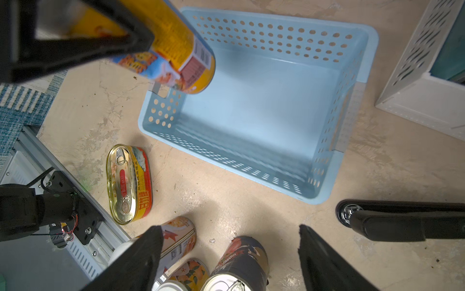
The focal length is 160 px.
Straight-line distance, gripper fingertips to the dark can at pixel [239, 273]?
About 13.2 cm.
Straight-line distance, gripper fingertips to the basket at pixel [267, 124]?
About 23.1 cm.
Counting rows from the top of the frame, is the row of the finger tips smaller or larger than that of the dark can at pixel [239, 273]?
Smaller.
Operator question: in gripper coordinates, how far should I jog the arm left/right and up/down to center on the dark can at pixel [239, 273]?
1.1 cm to the right / 12.3 cm down.
